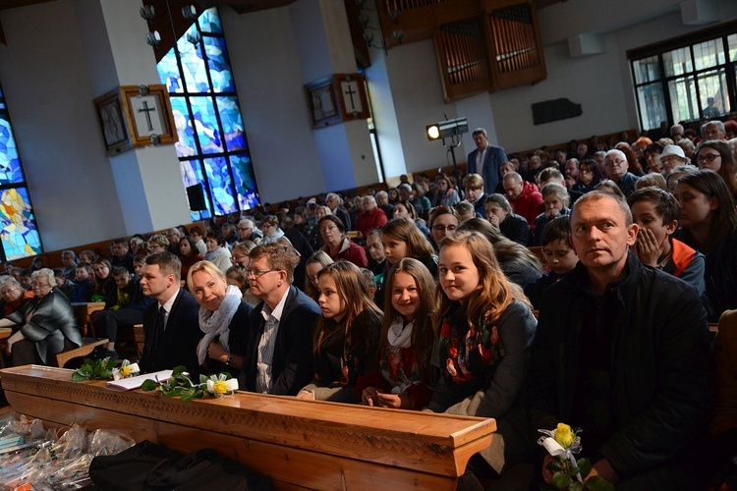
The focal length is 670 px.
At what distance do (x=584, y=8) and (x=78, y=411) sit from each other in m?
13.4

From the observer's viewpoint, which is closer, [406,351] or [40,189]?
[406,351]

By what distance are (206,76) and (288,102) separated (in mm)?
1832

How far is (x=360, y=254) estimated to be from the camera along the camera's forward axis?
5891mm

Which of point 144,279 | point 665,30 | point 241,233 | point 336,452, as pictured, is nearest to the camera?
point 336,452

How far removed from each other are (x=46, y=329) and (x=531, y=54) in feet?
38.2

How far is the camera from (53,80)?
464 inches

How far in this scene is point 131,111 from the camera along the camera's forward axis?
10.9 metres

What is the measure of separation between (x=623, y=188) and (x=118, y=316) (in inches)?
210

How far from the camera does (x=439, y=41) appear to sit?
14641mm

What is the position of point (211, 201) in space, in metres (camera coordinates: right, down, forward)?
(-3.36, -0.94, 14.41)

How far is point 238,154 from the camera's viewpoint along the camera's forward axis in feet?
49.5

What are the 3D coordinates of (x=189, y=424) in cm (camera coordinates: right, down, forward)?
(-75, 75, 279)

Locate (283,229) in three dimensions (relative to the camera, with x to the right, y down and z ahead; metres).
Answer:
(-1.24, -0.24, 9.80)

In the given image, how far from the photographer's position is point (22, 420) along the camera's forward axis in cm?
403

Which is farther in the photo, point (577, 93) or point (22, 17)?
point (577, 93)

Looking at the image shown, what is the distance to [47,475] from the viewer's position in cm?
304

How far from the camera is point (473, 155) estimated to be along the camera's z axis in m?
9.22

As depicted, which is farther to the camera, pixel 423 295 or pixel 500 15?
pixel 500 15

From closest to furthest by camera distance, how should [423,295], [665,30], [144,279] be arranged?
[423,295] < [144,279] < [665,30]

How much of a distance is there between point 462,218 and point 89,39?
870 centimetres

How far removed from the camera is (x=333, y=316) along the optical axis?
3182 mm

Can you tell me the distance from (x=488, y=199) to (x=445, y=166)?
10.3 m
